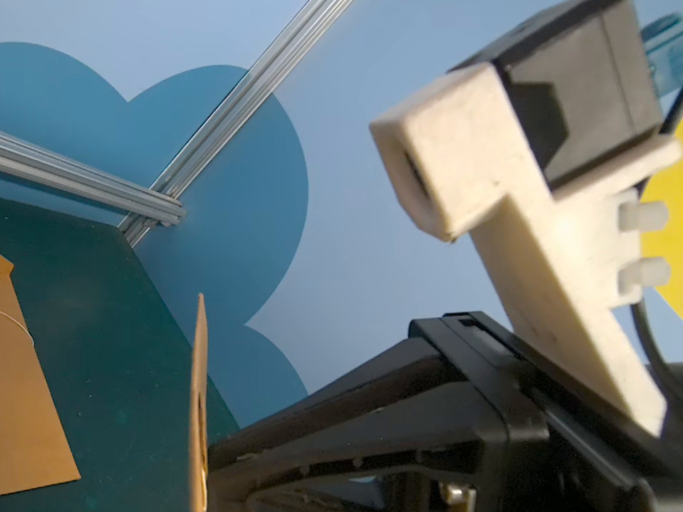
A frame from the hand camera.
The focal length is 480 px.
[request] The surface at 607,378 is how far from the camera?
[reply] Depth: 0.133 metres.
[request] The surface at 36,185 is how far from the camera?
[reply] Depth: 0.547 metres.
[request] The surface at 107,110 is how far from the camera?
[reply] Depth: 0.581 metres.
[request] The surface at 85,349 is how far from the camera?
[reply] Depth: 0.475 metres.
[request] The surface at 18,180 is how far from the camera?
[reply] Depth: 0.520 metres.
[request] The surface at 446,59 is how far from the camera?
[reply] Depth: 0.705 metres.
